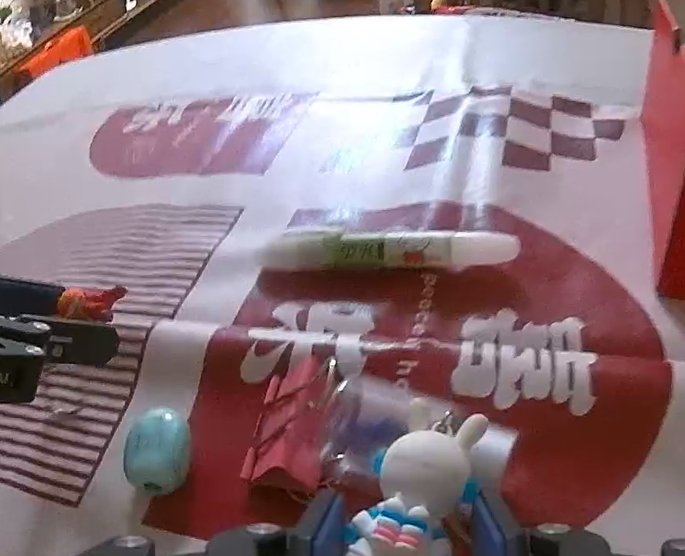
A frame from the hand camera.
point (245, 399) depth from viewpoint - 27.2 centimetres
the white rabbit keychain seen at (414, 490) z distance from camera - 13.4 centimetres
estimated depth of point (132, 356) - 30.0 centimetres
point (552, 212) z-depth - 34.2 centimetres
